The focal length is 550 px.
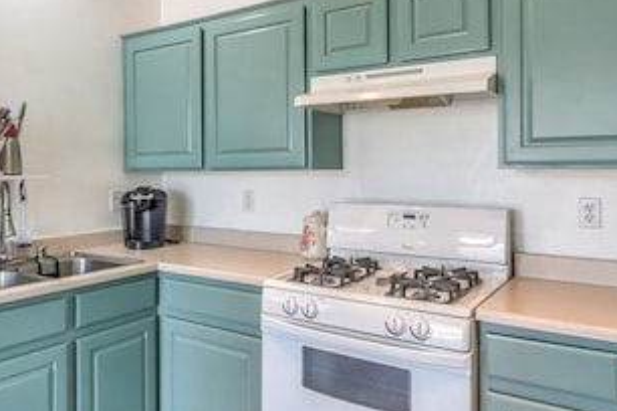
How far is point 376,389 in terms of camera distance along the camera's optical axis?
185 centimetres

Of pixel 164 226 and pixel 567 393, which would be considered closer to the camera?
pixel 567 393

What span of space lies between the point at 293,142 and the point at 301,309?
78cm

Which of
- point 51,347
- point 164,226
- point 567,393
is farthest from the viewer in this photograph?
point 164,226

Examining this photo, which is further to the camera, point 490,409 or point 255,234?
point 255,234

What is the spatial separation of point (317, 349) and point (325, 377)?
0.10 metres

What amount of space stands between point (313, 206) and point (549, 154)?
112 cm

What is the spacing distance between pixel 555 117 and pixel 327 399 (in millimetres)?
1215

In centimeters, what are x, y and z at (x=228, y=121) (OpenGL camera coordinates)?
(-39, 41, -255)

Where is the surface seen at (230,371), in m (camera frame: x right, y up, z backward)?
(-0.32, -0.66, -2.24)

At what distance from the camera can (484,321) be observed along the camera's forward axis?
171 centimetres

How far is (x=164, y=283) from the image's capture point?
94.4 inches

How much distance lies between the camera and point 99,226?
2.83 meters

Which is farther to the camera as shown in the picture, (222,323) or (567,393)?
(222,323)

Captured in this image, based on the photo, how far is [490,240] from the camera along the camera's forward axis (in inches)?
84.2

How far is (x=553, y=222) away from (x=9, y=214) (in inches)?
88.8

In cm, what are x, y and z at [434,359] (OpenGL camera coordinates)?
(36, -45, -171)

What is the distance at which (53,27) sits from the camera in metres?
2.53

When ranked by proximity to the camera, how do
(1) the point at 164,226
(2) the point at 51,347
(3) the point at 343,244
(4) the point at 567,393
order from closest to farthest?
(4) the point at 567,393, (2) the point at 51,347, (3) the point at 343,244, (1) the point at 164,226

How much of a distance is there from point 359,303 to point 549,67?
1.00m

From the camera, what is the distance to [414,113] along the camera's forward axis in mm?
2394

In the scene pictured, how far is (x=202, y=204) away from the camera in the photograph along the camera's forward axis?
304 cm

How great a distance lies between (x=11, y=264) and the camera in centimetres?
228
